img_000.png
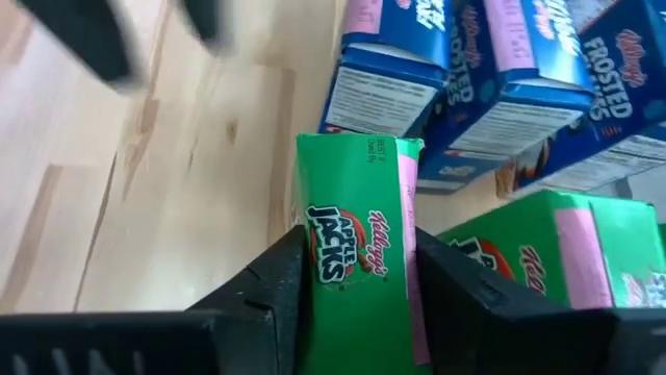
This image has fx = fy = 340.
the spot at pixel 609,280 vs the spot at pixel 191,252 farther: The spot at pixel 191,252.
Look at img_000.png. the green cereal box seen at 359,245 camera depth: 87 mm.
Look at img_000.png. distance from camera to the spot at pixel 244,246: 249 mm.
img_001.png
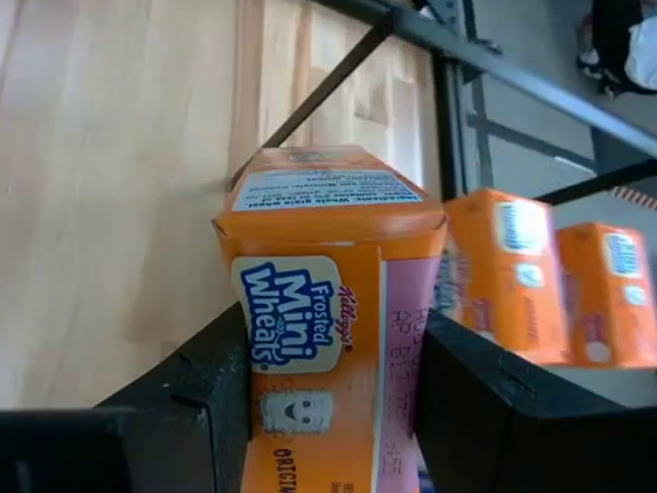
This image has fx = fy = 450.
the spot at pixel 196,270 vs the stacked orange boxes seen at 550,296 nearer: The stacked orange boxes seen at 550,296.
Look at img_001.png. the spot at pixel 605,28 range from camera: 2132 mm.
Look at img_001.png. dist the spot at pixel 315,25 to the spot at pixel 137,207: 228 mm.
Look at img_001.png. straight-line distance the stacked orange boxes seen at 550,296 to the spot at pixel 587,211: 2125 mm.
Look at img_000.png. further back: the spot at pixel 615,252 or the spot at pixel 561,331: The spot at pixel 615,252.
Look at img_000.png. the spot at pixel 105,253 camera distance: 233 mm.
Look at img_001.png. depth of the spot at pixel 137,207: 272 mm.
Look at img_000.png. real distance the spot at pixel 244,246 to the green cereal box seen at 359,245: 180 mm.
